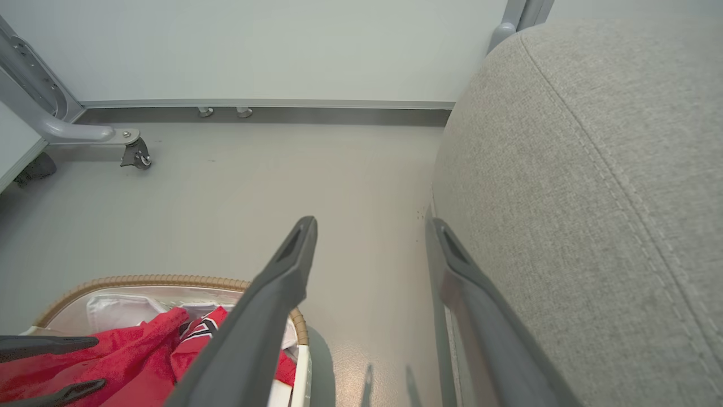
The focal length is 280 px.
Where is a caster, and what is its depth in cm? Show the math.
Location: (136, 157)
Opposite edges: (135, 166), (140, 137)
Span in the image = sqrt((140 - 135)**2 + (166 - 137)**2) = 29 px
Real span ~ 6.0 cm
Distance from the camera = focal length * real span / span in the image = 280 * 6.0 / 29 = 57.9 cm
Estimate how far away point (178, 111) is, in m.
0.681
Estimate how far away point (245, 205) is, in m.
0.502
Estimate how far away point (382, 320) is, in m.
0.378
